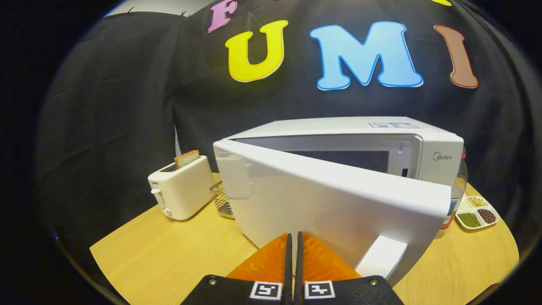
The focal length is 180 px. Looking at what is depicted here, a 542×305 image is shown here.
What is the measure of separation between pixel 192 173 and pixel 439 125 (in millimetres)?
793

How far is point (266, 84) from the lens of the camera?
653 mm

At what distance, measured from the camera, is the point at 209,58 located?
75.4 centimetres

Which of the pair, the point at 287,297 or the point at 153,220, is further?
the point at 153,220

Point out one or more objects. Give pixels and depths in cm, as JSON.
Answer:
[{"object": "microwave", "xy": [348, 178], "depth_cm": 10.8}, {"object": "bench", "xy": [173, 255], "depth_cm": 31.1}]

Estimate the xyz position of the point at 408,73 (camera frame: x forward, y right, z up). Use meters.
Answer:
(0.379, 0.406, 0.293)

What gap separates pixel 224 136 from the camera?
0.822 m

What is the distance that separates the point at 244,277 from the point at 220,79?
84.5 centimetres

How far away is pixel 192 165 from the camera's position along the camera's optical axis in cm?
51.7

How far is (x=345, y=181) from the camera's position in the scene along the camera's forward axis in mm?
106

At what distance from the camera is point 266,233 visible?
0.749ft

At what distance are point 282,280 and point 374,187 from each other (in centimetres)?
8.1

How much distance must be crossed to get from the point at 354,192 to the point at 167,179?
1.541 ft

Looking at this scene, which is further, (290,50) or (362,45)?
(290,50)

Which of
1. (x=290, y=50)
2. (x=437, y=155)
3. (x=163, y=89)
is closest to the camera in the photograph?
(x=437, y=155)

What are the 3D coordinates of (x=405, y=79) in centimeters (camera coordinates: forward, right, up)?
(39.2, 39.6, 27.1)

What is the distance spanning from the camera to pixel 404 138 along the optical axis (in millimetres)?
178

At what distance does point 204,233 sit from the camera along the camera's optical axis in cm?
39.2
